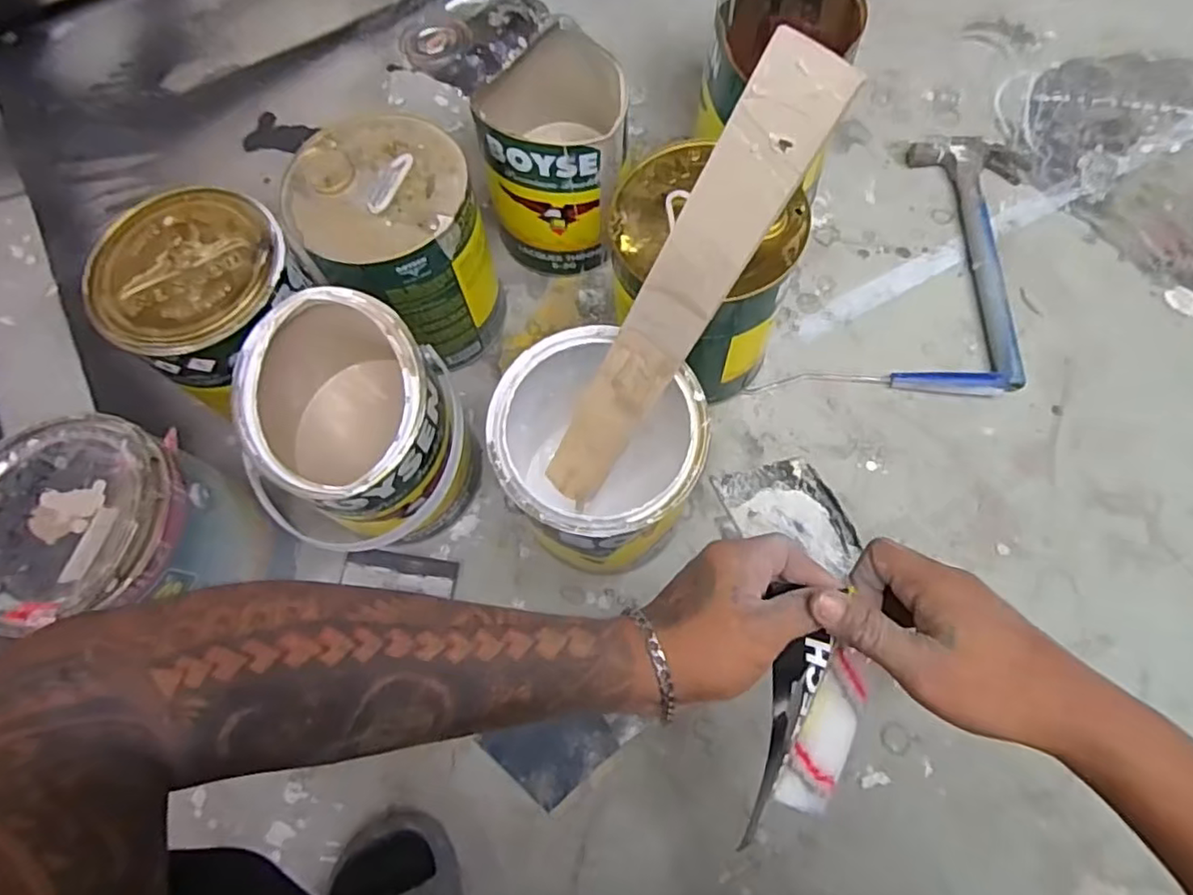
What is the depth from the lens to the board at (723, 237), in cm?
46.0
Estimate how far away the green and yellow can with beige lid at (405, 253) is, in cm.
66.0
